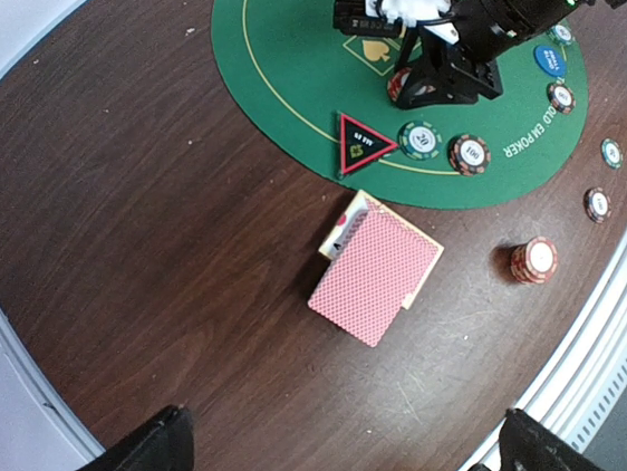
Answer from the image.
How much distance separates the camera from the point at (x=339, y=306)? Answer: Estimated at 289 mm.
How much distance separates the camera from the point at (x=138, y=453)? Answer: Estimated at 70 mm.
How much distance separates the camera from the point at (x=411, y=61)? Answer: Estimated at 344 mm.
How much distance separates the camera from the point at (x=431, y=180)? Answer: Estimated at 344 mm.
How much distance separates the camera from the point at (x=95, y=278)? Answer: Estimated at 318 mm.
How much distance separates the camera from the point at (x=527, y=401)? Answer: Estimated at 314 mm.
